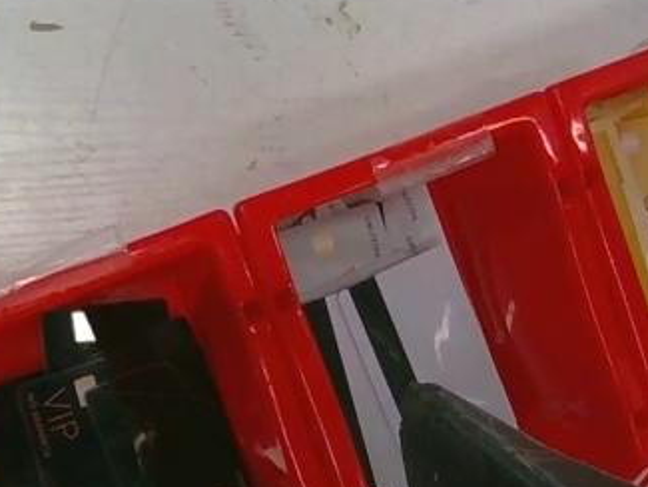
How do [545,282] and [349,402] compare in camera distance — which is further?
[349,402]

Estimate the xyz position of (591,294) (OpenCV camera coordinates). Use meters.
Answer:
(0.093, 0.019, 0.325)

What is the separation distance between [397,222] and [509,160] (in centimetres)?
6.3

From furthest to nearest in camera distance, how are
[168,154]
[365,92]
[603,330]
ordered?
[365,92] → [168,154] → [603,330]

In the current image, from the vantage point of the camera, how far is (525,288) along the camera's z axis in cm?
35.4

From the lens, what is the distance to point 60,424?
30.7cm

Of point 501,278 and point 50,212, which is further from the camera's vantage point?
point 501,278

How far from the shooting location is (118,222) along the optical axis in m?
0.344

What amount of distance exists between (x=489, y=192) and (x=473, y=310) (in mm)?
62

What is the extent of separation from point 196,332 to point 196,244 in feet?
0.220

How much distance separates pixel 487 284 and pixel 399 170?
3.94 inches

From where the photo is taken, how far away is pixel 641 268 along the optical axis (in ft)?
1.356

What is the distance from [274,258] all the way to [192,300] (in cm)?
6.1

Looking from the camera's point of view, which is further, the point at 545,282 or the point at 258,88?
the point at 258,88

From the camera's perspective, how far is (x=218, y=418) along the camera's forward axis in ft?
1.092

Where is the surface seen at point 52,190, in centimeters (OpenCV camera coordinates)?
(-10.8, -2.1, 33.5)

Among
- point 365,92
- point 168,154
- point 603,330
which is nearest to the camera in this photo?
point 603,330

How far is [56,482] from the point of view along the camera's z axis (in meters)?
0.306

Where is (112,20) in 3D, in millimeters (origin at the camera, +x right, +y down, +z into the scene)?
(-86, -90, 346)

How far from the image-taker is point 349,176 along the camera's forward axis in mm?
287

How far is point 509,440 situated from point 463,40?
308 millimetres

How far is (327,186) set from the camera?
284 millimetres

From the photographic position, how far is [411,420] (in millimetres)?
148
